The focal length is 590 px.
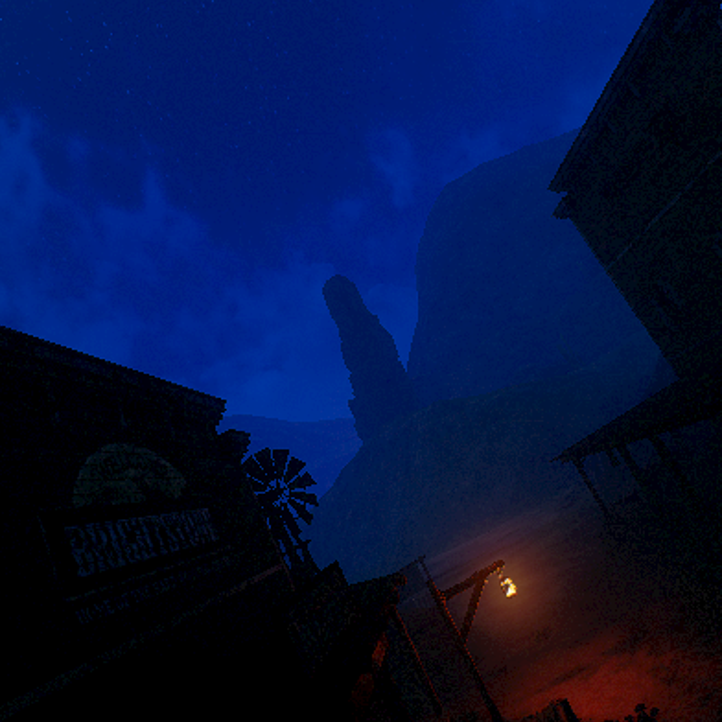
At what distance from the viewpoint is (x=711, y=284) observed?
1751cm

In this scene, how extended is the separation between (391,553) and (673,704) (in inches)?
2048

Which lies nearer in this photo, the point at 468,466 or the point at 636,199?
the point at 636,199

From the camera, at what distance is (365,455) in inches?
3149

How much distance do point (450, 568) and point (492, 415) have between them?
72.0 ft

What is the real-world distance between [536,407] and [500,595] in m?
35.0

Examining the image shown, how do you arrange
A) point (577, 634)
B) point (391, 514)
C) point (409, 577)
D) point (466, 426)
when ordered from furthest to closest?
point (391, 514), point (466, 426), point (409, 577), point (577, 634)

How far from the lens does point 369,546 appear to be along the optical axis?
6763 centimetres

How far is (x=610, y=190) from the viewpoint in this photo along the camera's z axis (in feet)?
65.0

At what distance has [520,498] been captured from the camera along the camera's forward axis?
168 feet

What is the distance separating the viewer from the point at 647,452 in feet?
118

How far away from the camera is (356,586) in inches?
509

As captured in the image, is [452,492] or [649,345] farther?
[649,345]

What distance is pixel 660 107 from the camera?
632 inches

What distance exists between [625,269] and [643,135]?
5415 millimetres

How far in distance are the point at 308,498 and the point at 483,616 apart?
9089mm

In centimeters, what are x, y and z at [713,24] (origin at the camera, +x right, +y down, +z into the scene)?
(852, -809, 1335)

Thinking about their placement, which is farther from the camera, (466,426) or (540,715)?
(466,426)

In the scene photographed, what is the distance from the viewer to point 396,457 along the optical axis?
72.6m

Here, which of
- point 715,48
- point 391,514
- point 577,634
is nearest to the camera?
point 715,48

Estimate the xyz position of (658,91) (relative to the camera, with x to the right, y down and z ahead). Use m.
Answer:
(8.41, -7.61, 15.83)

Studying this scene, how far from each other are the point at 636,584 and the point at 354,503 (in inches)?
2406

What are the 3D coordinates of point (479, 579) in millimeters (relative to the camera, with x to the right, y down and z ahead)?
(2459, 4454, 12502)
